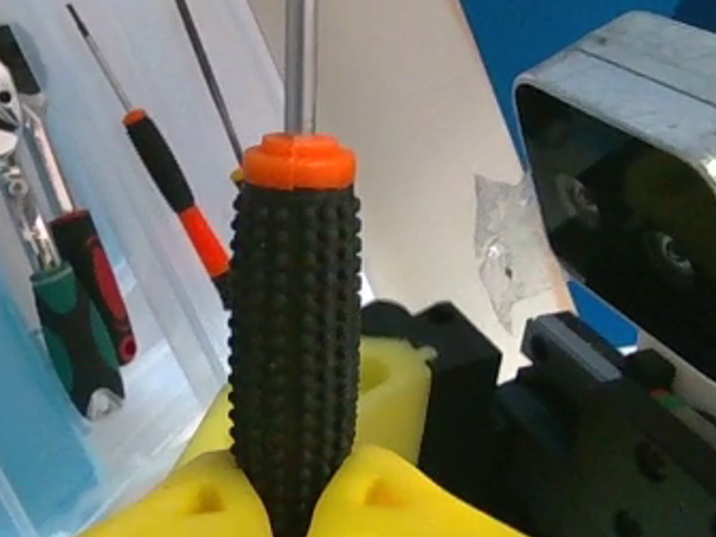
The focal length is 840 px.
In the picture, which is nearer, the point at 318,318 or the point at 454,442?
the point at 318,318

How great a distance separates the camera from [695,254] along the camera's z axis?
11.5 centimetres

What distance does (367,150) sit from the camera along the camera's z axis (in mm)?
737

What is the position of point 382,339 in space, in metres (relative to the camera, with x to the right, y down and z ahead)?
(0.005, 0.014, 0.168)

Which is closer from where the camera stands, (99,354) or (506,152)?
(99,354)

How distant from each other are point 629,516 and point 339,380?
0.090 m

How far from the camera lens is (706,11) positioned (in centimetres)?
59.5

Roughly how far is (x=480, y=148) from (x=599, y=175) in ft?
1.919

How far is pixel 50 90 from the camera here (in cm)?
33.0

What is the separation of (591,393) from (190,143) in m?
0.253

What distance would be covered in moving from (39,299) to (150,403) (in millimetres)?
65

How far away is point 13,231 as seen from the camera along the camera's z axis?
1.051ft

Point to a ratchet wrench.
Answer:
(35, 218)

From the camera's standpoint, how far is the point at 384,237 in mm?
767

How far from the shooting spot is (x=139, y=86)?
0.351 m

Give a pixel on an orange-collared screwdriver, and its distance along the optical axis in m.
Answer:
[295,303], 0.080 m

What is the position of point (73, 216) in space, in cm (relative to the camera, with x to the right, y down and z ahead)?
(-11.7, -2.1, 33.4)

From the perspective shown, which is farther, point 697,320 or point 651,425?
point 651,425

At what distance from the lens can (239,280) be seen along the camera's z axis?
0.083 metres
